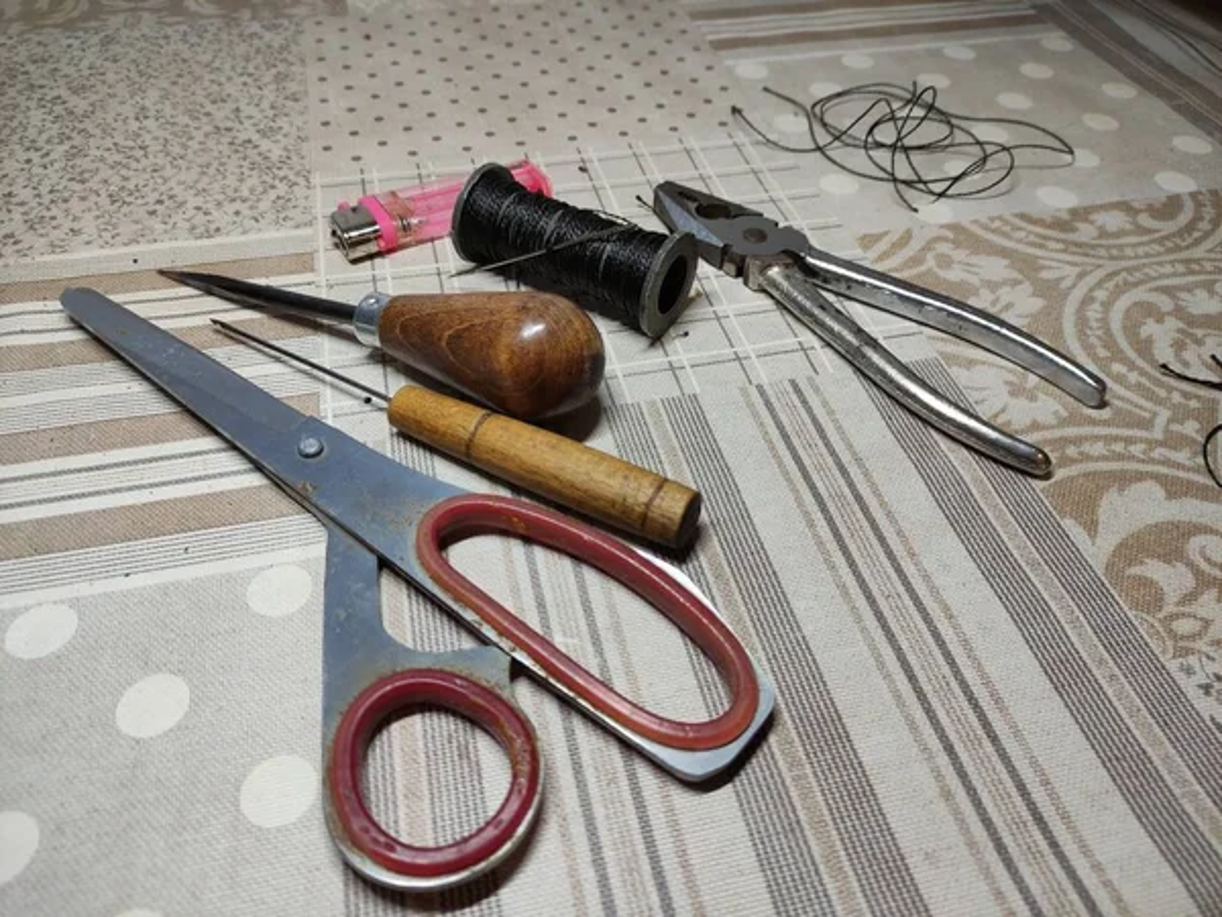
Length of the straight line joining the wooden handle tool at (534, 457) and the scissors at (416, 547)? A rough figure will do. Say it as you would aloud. four centimetres
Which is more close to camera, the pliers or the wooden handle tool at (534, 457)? the wooden handle tool
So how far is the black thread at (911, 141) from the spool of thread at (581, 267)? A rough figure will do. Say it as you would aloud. nineteen centimetres
